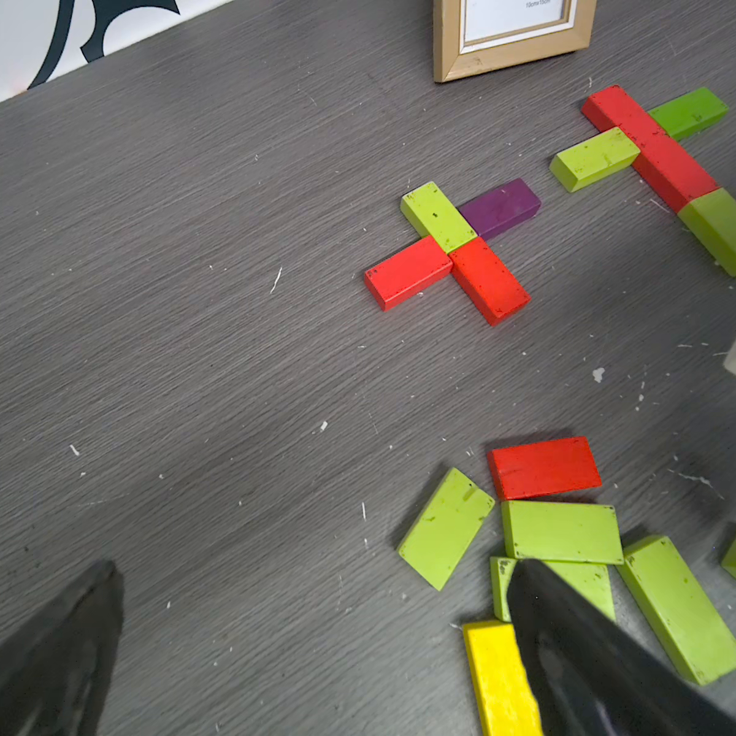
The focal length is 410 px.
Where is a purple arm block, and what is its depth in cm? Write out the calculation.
Location: (508, 205)
Endpoints: (470, 225), (533, 192)
Apparent span = sqrt((533 - 470)^2 + (225 - 192)^2) = 71 px
Real span ≈ 5.8 cm
Depth = focal length * real span / apparent span = 410 * 5.8 / 71 = 33.5 cm
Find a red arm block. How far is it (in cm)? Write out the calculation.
Location: (418, 267)
Endpoints: (372, 293), (444, 251)
Apparent span = sqrt((444 - 372)^2 + (293 - 251)^2) = 83 px
Real span ≈ 6.2 cm
Depth = focal length * real span / apparent span = 410 * 6.2 / 83 = 30.6 cm
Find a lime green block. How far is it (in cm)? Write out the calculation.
Location: (700, 645)
Endpoints: (652, 628), (705, 593)
Apparent span = sqrt((705 - 652)^2 + (628 - 593)^2) = 64 px
Real span ≈ 3.3 cm
Depth = focal length * real span / apparent span = 410 * 3.3 / 64 = 21.1 cm
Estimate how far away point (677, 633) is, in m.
0.217
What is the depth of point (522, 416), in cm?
27.5
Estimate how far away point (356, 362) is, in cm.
29.7
